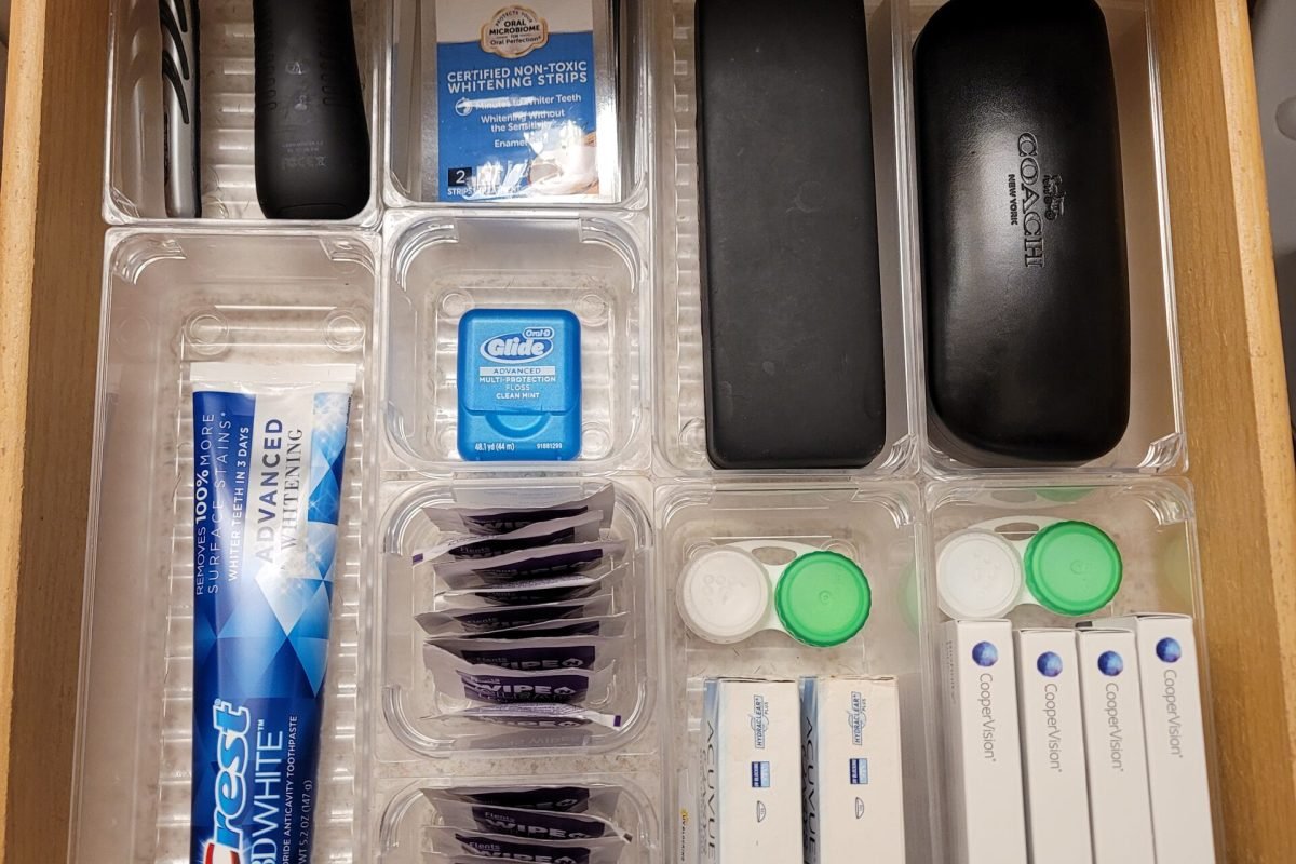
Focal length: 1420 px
The distance between the lens and the green contact lens cap seen at (1074,569) is 0.417 m.
Taking depth into account, the foil wipe packet seen at (520,564) and the white contact lens cap seen at (725,595) are 0.063 m apart.
The white contact lens cap seen at (725,595) sits 0.419 m from the camera.
The distance from the camera to the blue oral-b glide floss box seen at (518,385) is 0.426 m.
